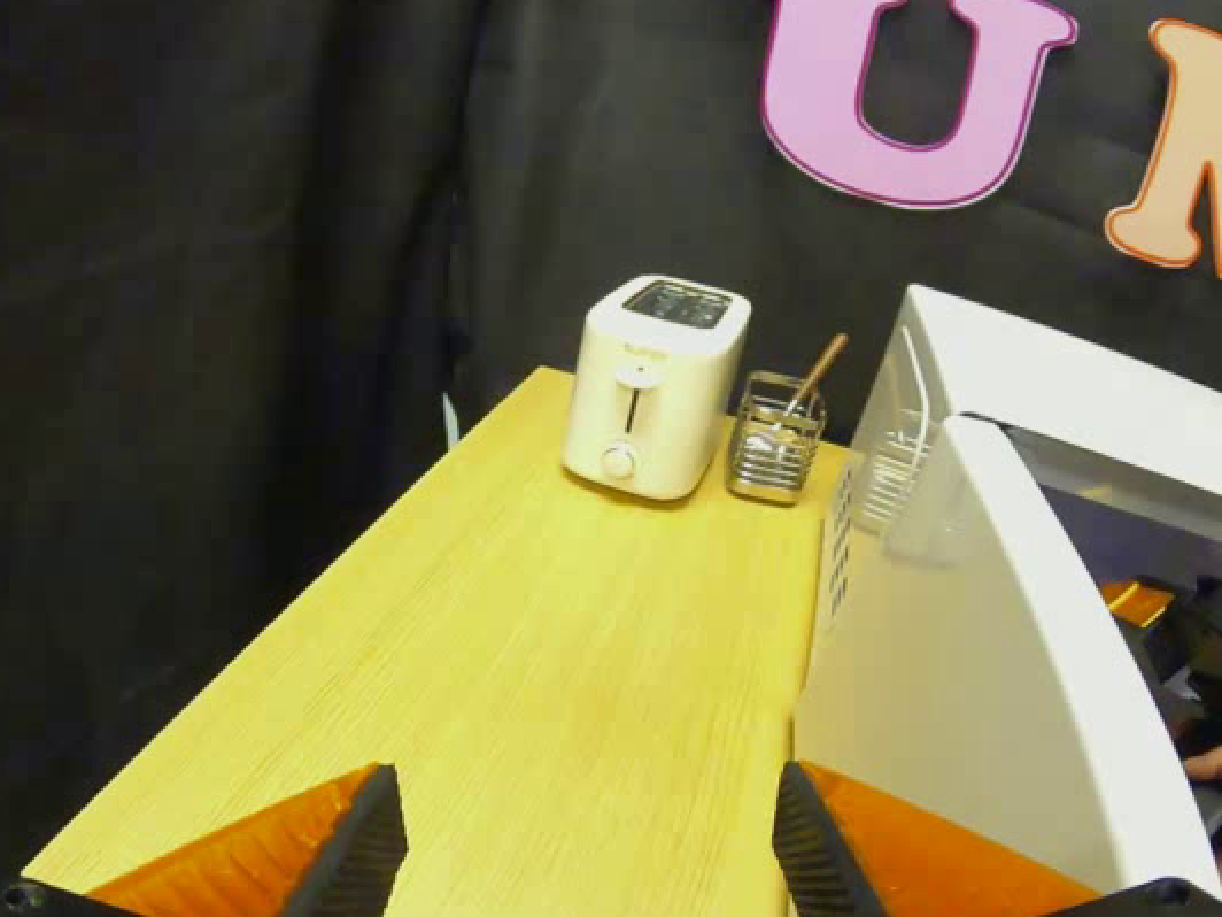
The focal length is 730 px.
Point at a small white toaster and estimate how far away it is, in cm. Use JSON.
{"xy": [662, 338], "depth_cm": 54.8}
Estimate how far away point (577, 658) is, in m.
0.441
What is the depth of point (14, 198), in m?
0.308
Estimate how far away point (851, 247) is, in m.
0.716
